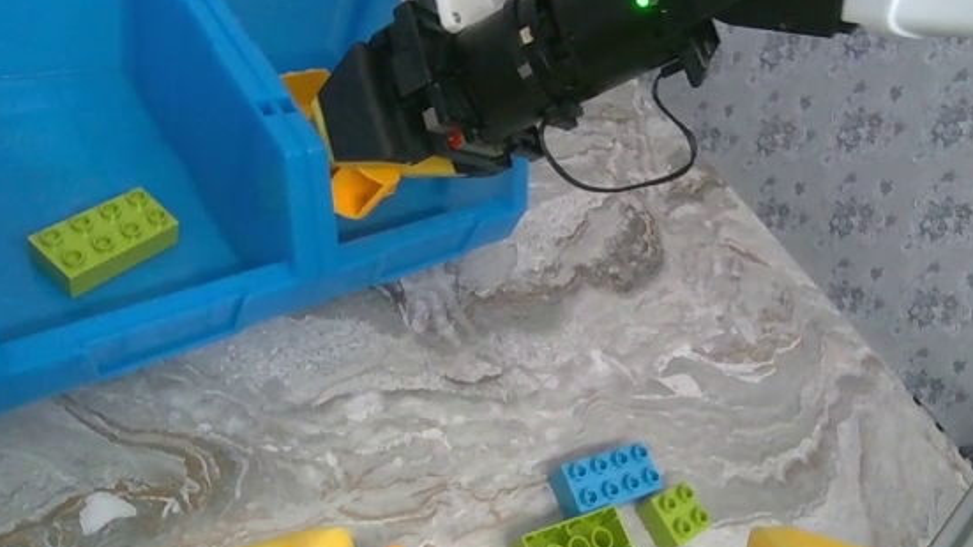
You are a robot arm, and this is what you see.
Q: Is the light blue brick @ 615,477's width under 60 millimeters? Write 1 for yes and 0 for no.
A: 1
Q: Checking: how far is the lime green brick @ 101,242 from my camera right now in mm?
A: 358 millimeters
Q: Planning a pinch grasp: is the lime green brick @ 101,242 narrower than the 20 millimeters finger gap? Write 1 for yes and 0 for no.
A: 0
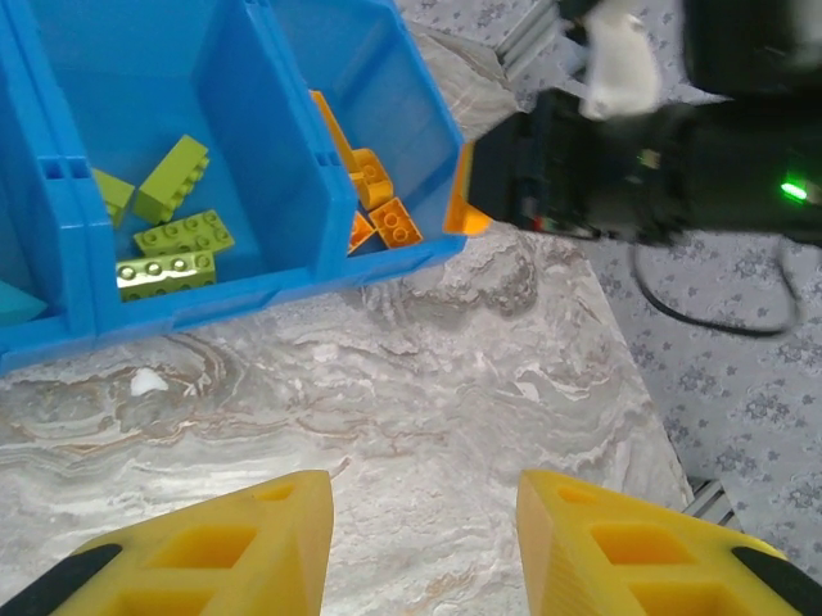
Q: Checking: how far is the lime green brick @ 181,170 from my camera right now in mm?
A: 360 millimeters
